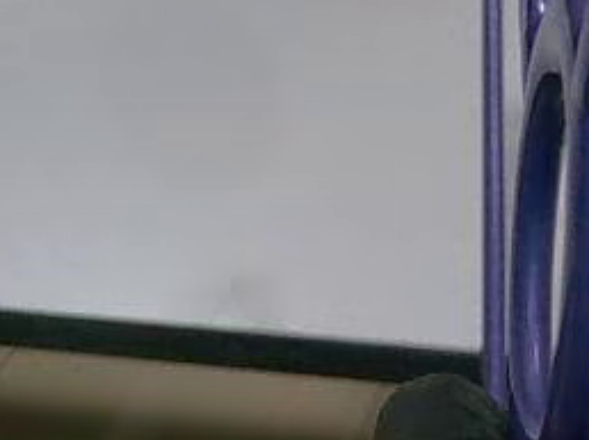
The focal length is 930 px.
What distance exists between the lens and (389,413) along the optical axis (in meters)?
0.086

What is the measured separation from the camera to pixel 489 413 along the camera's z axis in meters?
0.078

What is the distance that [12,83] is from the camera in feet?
1.392

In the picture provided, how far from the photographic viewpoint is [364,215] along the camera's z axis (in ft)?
0.990

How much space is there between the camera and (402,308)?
0.267 m

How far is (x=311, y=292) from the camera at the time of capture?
28.0 cm

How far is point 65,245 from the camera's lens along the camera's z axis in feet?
1.069

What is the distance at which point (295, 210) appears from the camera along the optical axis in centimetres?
31.1

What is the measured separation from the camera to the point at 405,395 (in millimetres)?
87
